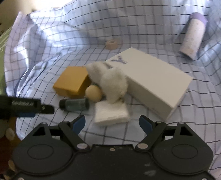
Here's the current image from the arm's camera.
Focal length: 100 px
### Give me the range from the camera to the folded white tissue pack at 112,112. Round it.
Roughly 17 cm from the viewpoint.

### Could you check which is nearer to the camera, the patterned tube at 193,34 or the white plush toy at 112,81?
The white plush toy is in front.

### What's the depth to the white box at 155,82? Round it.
The depth is 17 cm.

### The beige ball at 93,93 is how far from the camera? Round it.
Maybe 21 cm.

